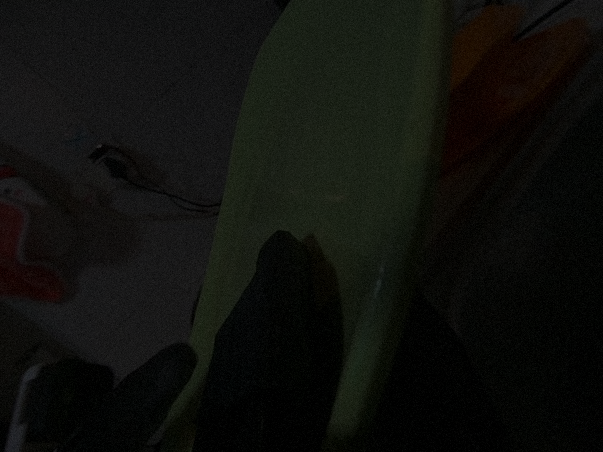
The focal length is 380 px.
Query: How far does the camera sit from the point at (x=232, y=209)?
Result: Close to 21.4 centimeters.
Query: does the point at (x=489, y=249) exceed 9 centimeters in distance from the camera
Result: yes
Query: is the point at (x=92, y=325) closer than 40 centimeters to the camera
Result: no
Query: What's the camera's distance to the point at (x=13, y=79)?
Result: Maybe 70.4 centimeters.
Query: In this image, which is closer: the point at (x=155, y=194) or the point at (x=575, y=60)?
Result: The point at (x=575, y=60) is closer to the camera.
